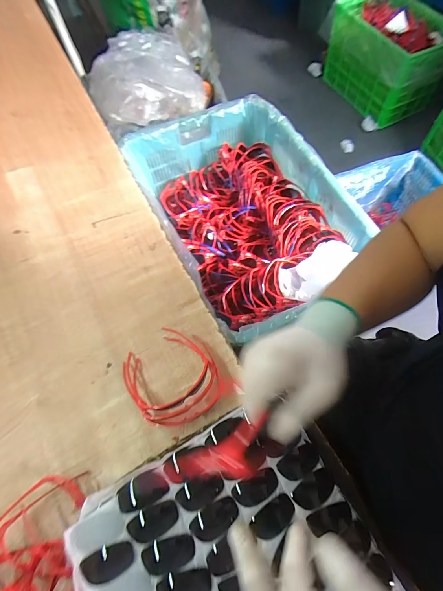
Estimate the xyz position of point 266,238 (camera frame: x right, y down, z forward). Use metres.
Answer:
(0.144, -0.160, 0.889)

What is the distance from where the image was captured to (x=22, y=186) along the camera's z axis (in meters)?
0.732

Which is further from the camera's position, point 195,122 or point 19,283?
point 195,122

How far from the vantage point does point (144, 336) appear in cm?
54.3

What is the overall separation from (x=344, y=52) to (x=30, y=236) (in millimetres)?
2550

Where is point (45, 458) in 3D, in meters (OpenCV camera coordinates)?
(-0.273, 0.261, 0.453)

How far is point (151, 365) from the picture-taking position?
518 mm

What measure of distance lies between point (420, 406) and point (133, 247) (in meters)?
0.586

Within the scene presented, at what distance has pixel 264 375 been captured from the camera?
22.2 centimetres

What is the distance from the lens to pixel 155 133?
0.868 metres

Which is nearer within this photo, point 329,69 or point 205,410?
point 205,410

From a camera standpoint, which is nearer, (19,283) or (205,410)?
(205,410)

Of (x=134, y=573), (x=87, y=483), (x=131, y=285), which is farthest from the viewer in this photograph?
(x=131, y=285)

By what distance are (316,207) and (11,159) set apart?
752 mm

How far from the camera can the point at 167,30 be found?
5.567 ft

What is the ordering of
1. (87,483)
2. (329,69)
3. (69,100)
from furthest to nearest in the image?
(329,69) > (69,100) > (87,483)

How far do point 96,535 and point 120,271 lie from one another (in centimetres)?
45.0

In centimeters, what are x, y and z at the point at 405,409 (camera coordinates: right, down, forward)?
(23.9, 14.9, 32.9)

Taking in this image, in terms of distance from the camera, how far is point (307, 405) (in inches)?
8.70

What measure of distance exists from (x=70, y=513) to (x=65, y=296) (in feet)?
1.226

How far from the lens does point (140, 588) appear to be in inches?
10.70

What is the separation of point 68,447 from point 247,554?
0.385 m

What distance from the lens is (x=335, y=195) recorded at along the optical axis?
767 mm
